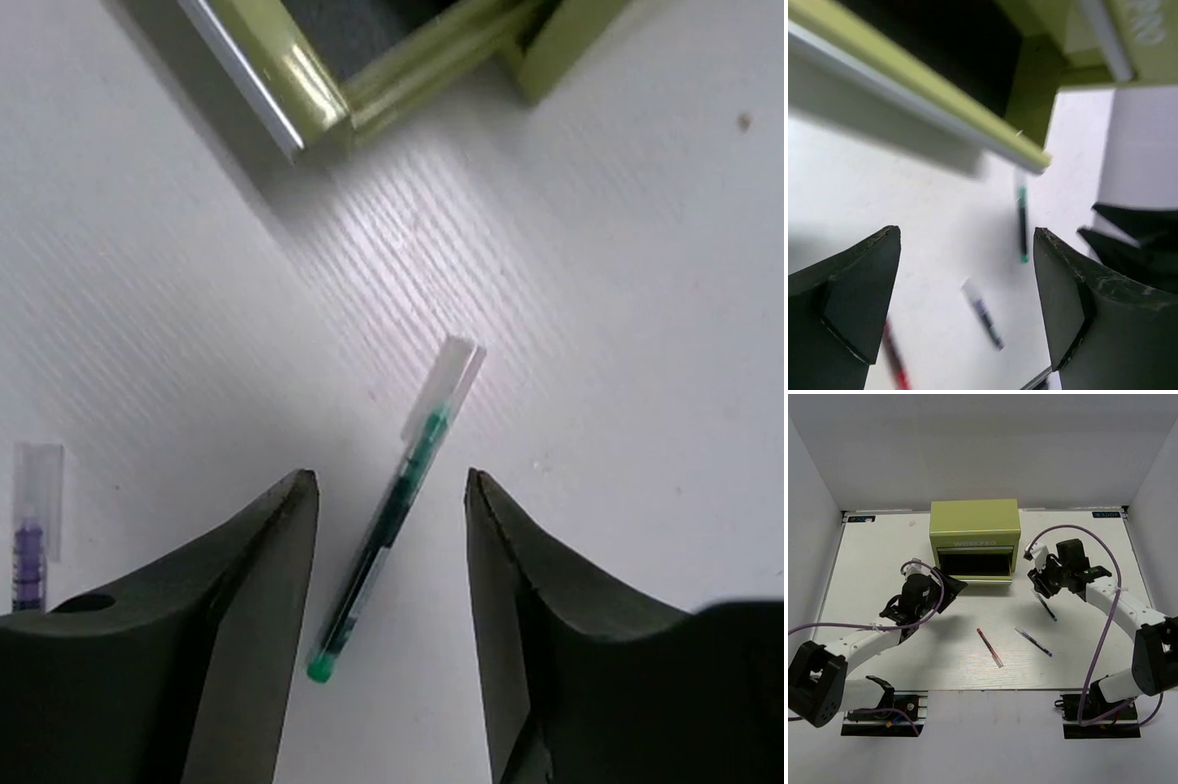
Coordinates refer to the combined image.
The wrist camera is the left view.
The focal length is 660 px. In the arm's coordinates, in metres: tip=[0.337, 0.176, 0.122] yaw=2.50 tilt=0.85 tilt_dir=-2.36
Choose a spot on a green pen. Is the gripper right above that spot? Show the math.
Green pen: pixel (387, 537)
Spot straight below the gripper: (358, 443)
Gap right in the picture: about 0.011 m
Gap up in the picture: about -0.036 m
Picture right, in the arm's axes = (cos(yaw), sin(yaw)) = (cos(2.50), sin(2.50)) = (-0.801, 0.598)
Picture up, in the arm's axes = (-sin(yaw), cos(yaw)) = (-0.598, -0.801)
Move = gap right * picture right + gap up * picture up = 0.011 * (-0.801, 0.598) + (-0.036) * (-0.598, -0.801) = (0.013, 0.035) m
Goal = tip + move = (0.337, 0.176) + (0.013, 0.035) = (0.350, 0.211) m
Length of the move = sqrt(0.013^2 + 0.035^2) = 0.037 m
Lined up (within 0.02 m)? 0.037 >= 0.02, so no
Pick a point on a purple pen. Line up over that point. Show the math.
Purple pen: pixel (28, 534)
Spot straight below the gripper: (358, 443)
Gap right in the picture: about -0.117 m
Gap up in the picture: about -0.032 m
Picture right, in the arm's axes = (cos(yaw), sin(yaw)) = (cos(2.50), sin(2.50)) = (-0.801, 0.598)
Picture up, in the arm's axes = (-sin(yaw), cos(yaw)) = (-0.598, -0.801)
Move = gap right * picture right + gap up * picture up = -0.117 * (-0.801, 0.598) + (-0.032) * (-0.598, -0.801) = (0.113, -0.044) m
Goal = tip + move = (0.337, 0.176) + (0.113, -0.044) = (0.450, 0.132) m
Length of the move = sqrt(0.113^2 + (-0.044)^2) = 0.121 m
Lined up to begin with (within 0.02 m)? 0.121 >= 0.02, so no
